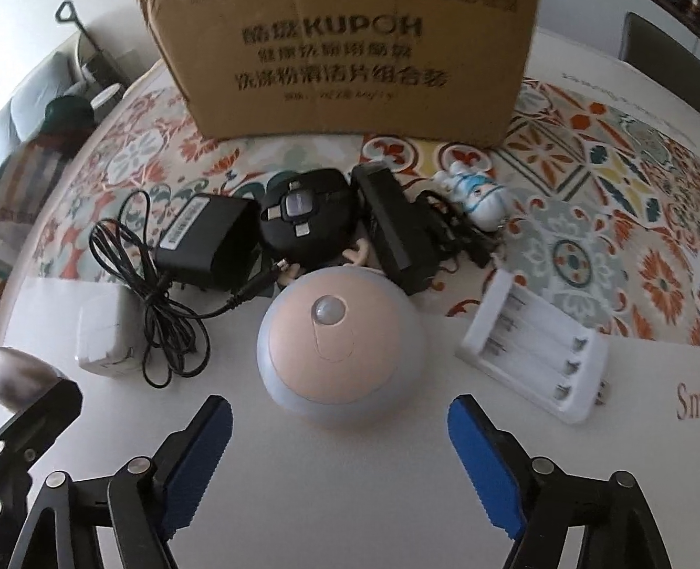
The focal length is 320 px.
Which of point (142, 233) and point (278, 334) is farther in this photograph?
point (142, 233)

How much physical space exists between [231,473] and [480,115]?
244 mm

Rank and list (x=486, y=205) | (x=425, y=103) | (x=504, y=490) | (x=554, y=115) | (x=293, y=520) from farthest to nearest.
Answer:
(x=554, y=115)
(x=425, y=103)
(x=486, y=205)
(x=293, y=520)
(x=504, y=490)

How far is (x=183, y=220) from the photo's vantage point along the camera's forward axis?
157 mm

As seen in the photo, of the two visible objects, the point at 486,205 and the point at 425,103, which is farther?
the point at 425,103

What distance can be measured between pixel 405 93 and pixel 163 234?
0.530ft

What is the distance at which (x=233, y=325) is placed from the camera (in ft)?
0.531

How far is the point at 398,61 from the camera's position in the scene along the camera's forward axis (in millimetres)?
151

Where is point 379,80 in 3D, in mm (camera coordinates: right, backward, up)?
(18, -165, 122)

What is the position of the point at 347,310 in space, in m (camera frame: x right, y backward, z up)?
(-0.001, -0.124, -0.010)

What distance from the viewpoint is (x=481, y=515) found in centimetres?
11.0

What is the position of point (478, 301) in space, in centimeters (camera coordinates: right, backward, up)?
(6.6, -15.7, -0.8)

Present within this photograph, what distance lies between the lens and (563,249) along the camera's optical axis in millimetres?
166

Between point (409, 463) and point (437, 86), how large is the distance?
0.201 m

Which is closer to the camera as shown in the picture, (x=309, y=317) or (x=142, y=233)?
(x=309, y=317)

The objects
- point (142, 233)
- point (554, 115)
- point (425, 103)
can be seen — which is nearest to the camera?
point (425, 103)

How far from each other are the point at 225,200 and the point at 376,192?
0.081 m

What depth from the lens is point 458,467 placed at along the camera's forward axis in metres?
0.122

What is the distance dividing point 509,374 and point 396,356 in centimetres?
5.9

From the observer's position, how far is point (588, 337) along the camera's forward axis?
129 millimetres

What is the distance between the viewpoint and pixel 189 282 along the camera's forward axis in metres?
0.158

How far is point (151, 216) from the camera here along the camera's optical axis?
208 mm

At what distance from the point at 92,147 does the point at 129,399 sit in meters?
0.350
